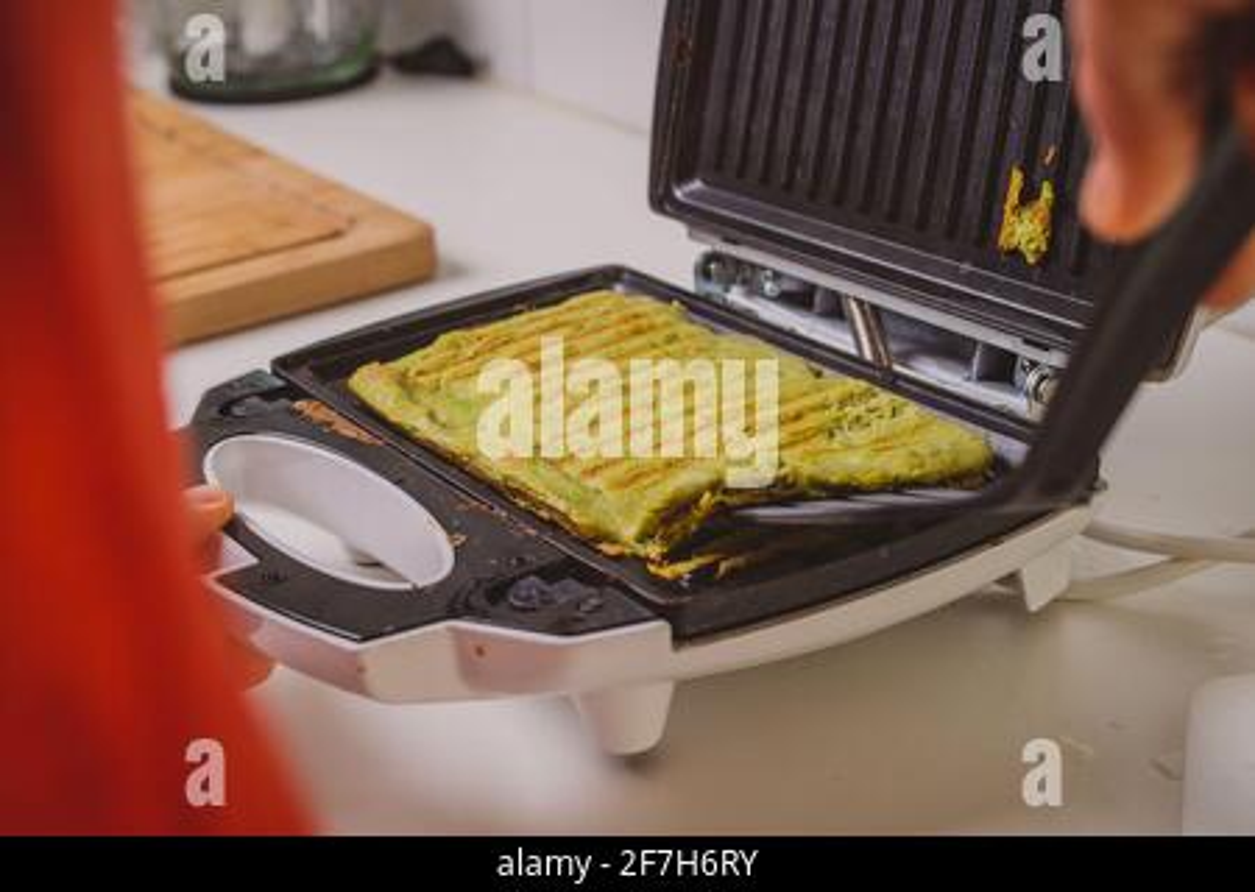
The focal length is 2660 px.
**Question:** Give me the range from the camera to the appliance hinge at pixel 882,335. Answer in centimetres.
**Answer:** Looks like 86.3 centimetres.

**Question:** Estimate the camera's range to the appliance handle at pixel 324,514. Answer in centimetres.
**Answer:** Approximately 78.9 centimetres.

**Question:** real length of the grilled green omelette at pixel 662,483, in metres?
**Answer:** Around 0.185 metres long.

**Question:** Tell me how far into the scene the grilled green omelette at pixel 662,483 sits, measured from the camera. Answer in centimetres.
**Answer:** About 73.2 centimetres.

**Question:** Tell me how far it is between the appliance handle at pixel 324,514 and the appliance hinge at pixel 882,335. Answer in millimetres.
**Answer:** The distance is about 196 millimetres.

